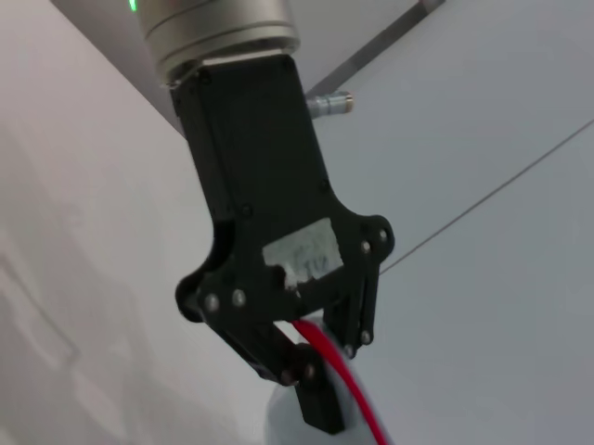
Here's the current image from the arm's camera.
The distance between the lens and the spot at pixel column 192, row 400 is 39.3 centimetres.
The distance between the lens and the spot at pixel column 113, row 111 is 56.8 centimetres.
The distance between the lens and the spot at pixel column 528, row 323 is 55.8 centimetres.
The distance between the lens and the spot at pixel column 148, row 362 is 38.0 centimetres.
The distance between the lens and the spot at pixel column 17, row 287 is 33.2 centimetres.
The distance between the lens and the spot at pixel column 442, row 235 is 65.5 centimetres.
